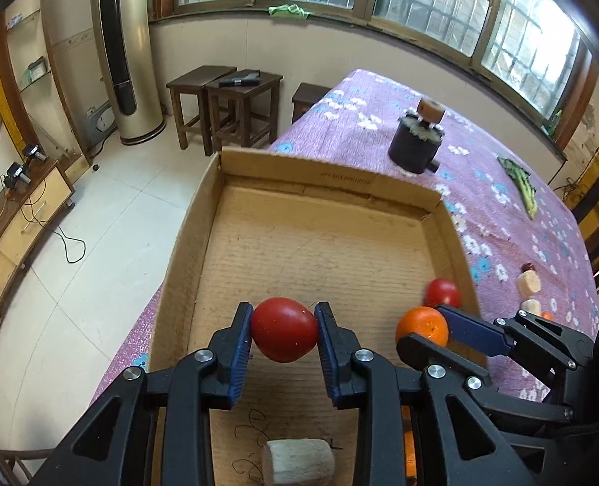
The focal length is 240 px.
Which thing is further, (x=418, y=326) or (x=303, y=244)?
(x=303, y=244)

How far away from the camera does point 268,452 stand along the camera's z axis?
0.085 metres

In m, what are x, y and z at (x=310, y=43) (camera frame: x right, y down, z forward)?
(0.078, -1.020, 0.936)

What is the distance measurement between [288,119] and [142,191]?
0.958 metres

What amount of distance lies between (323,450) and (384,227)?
17.7 cm

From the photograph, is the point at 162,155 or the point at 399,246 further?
the point at 162,155

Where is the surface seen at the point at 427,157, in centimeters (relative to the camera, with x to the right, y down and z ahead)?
(15.8, -10.5, 25.8)

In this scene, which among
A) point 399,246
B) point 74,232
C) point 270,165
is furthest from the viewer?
point 74,232

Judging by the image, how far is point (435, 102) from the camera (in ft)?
0.740

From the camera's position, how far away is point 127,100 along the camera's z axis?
1083mm

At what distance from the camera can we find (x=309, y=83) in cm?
112.8

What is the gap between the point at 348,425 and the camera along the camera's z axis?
116mm

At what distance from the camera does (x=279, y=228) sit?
18.3 centimetres

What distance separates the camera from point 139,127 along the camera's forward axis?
1289 mm

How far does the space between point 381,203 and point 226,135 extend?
1261mm

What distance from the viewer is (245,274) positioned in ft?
0.519

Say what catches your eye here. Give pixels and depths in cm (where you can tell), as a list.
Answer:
- red tomato (284, 329): 9.8 cm
- pale root chunk (298, 465)
- cardboard box (327, 185): 19.6 cm

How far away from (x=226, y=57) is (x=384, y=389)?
1.625m
